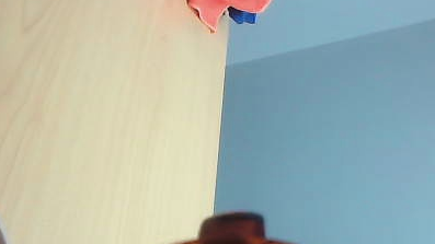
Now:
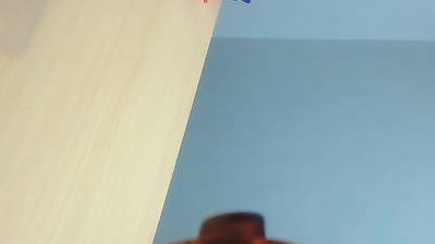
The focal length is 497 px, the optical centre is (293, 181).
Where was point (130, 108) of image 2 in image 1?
[160, 149]
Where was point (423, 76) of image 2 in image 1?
out of view
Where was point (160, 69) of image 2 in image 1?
[181, 106]
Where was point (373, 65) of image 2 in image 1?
[394, 54]
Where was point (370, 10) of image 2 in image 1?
[380, 1]
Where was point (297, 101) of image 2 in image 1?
[327, 106]
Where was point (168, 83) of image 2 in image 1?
[191, 117]
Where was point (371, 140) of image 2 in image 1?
[409, 128]
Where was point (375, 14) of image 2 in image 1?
[386, 4]
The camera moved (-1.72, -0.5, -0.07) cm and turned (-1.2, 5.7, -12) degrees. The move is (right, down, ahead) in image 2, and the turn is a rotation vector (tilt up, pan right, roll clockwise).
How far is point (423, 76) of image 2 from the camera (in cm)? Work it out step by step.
In image 1: out of view, so can't triangulate
Depth ≈ 226.9 cm
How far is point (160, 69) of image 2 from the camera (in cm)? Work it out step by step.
In image 1: (181, 106)
Lens distortion: small
With the camera's turn undone = (181, 106) rotated by (1.2, -5.7, 12) degrees = (147, 66)
Disparity in x = 147 − 160 = -13 px
Pixels from centre = 147 − 293 = -146 px
Depth = (focal length × move right − pixels from centre × move ahead) ÷ disparity = (497 × (-1.72) − (-146) × (-0.07)) ÷ (-13) = (-854.84 − 10.22) ÷ (-13) = -865.06 ÷ (-13) = 66.5 cm
